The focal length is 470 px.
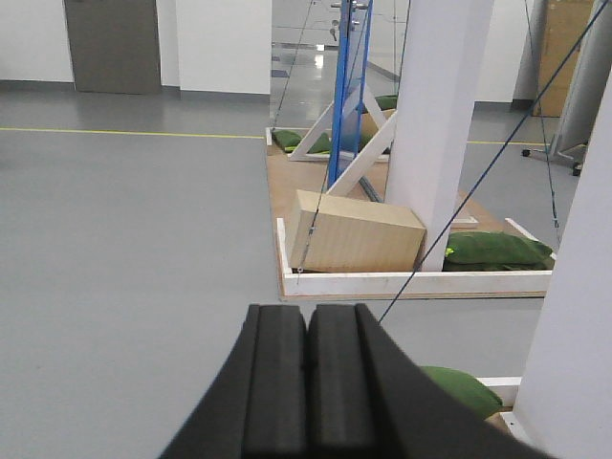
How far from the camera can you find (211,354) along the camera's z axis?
144.8 centimetres

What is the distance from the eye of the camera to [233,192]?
2.706 meters

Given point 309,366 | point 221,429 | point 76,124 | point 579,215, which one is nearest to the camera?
point 221,429

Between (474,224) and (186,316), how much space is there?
148.5 cm

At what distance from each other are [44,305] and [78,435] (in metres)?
0.632

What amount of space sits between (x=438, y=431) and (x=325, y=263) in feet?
5.617

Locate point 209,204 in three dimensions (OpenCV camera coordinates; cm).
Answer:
(-51.8, -5.8, 254.0)

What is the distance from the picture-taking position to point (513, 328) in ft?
5.431

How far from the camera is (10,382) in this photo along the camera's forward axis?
1297 mm

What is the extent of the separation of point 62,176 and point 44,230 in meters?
0.761

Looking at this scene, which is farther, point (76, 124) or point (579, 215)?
point (76, 124)

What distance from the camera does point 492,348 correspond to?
5.075 ft

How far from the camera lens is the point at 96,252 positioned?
78.22 inches

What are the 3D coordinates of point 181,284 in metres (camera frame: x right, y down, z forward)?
(-0.474, 0.263, 1.796)

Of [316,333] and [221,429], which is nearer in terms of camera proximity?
[221,429]

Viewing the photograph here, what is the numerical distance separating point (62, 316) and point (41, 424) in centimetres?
46.2

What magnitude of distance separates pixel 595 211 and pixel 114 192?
232.4 centimetres

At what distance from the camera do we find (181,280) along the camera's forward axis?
5.984 ft

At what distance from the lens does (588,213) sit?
0.966m

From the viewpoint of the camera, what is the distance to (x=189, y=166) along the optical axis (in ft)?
10.126

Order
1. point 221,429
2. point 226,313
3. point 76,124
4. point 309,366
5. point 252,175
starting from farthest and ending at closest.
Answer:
point 76,124
point 252,175
point 226,313
point 309,366
point 221,429

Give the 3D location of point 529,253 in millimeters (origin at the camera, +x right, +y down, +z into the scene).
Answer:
(857, 150, 1838)
